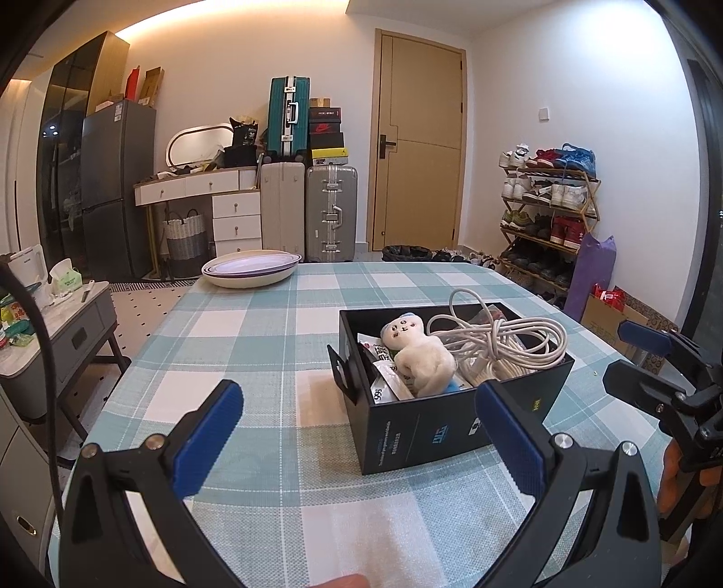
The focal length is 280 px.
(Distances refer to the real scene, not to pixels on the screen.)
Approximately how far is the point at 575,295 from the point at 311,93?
233.3 cm

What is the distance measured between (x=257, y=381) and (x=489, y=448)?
0.221 metres

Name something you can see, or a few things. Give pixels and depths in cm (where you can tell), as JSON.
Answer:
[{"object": "plush toy", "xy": [420, 353], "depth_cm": 18.6}, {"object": "checked table", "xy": [279, 326], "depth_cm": 35.6}, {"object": "white cable", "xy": [502, 339]}, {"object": "black box", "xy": [452, 429], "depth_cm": 16.4}]

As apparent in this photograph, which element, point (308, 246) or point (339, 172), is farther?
point (308, 246)

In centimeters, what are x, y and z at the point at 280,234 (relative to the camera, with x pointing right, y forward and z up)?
(-54.0, 180.5, 44.7)

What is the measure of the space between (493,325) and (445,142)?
2.572m

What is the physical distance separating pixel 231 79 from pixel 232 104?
0.247 m

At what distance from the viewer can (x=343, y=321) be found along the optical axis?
0.227 meters

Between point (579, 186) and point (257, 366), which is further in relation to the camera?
point (579, 186)

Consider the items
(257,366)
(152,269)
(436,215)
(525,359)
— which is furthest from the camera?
(436,215)

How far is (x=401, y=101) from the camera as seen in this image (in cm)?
194.9

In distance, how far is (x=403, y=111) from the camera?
1.995 metres

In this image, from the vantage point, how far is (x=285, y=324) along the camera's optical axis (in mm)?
360

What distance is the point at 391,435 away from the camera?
0.152 m

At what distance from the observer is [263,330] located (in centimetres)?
34.4

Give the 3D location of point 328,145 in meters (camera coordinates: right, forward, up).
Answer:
(-0.222, 1.720, 1.081)

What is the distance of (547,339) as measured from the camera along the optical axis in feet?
0.578

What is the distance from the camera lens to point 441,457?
0.178 metres
